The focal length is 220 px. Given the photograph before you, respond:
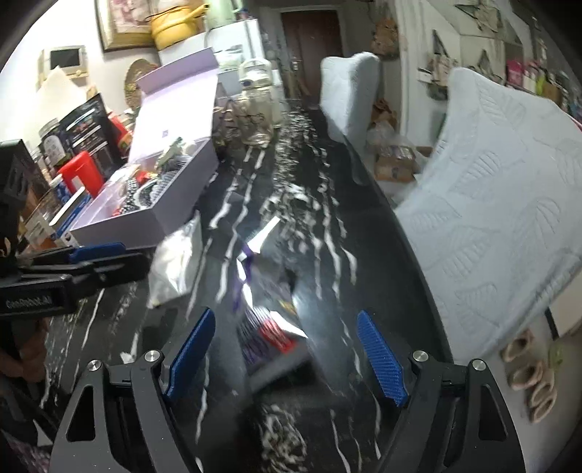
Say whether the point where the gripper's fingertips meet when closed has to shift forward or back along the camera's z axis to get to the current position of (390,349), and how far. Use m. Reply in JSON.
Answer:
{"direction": "back", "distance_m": 0.054}

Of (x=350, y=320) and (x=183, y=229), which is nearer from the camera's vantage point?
(x=350, y=320)

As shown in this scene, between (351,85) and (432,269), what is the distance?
1.486 feet

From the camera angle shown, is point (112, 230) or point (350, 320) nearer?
point (350, 320)

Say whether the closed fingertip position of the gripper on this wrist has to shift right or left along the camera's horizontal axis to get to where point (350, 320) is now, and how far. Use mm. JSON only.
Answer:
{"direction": "right", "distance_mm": 48}

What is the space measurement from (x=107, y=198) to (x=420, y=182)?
2.226ft

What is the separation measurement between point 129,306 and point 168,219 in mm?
117

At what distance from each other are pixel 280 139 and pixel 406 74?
1684 millimetres

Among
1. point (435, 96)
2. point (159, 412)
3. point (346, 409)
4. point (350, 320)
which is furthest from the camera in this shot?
point (435, 96)

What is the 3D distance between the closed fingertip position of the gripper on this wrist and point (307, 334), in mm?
44

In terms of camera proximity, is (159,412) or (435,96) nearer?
(159,412)

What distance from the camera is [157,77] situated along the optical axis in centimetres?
36.6

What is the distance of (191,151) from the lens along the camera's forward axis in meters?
0.35

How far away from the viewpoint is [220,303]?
0.620 ft

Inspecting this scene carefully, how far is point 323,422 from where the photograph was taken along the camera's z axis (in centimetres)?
11.2

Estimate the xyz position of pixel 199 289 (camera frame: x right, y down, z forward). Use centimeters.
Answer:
(-8.5, 4.0, 20.4)

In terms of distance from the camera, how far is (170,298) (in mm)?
199

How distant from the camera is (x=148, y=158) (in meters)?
0.39

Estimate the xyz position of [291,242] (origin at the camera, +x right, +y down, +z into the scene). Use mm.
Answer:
(5, -6, 228)

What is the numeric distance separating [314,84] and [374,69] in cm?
351.4

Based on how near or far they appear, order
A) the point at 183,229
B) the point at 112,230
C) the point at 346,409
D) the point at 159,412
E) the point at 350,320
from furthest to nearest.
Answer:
1. the point at 112,230
2. the point at 183,229
3. the point at 350,320
4. the point at 346,409
5. the point at 159,412

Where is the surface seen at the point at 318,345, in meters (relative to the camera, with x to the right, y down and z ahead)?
(0.023, 0.071, 0.152)

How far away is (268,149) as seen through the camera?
1.366 ft

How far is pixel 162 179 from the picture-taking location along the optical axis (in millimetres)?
304

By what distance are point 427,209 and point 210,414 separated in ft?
1.65

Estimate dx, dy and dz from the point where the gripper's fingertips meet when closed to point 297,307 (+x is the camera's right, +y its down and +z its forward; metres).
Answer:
(0.007, 0.012, 0.048)

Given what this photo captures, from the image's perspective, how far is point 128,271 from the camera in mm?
122
